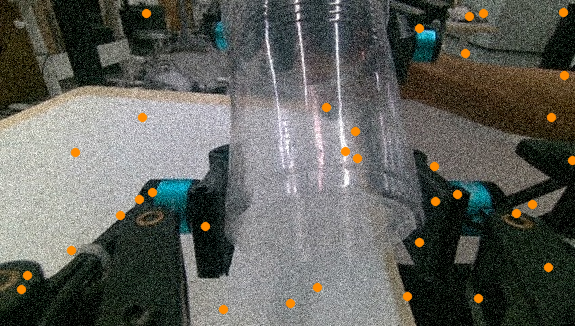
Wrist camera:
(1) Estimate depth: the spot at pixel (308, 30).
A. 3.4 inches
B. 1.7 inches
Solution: A. 3.4 inches
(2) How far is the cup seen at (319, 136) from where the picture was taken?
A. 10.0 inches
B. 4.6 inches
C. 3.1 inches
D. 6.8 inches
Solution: C. 3.1 inches
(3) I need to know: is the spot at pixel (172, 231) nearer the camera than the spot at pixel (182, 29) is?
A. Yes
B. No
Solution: A. Yes
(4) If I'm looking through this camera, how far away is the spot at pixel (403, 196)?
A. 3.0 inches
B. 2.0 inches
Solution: A. 3.0 inches
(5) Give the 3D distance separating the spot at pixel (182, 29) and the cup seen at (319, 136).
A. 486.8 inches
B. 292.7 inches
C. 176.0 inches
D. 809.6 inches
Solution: C. 176.0 inches
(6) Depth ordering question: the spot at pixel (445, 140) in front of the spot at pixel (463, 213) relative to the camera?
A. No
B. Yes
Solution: A. No
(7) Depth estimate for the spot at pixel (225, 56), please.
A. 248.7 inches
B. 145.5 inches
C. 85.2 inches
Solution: B. 145.5 inches
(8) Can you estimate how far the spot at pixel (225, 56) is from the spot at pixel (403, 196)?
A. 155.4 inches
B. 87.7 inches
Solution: A. 155.4 inches
